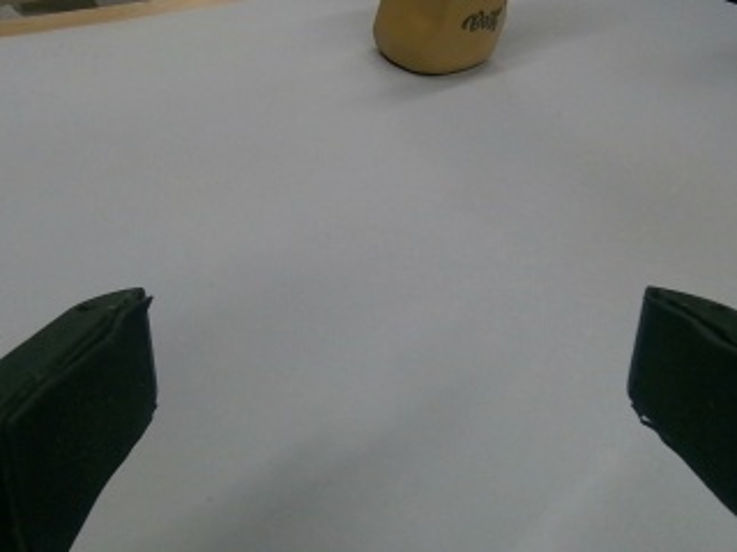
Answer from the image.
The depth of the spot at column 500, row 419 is 0.154 metres.
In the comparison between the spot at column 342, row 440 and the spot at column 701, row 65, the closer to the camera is the spot at column 342, row 440.
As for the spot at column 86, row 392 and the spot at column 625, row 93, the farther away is the spot at column 625, row 93.
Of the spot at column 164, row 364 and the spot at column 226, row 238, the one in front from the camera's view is the spot at column 164, row 364.
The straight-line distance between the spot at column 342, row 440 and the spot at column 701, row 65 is 0.404 metres.
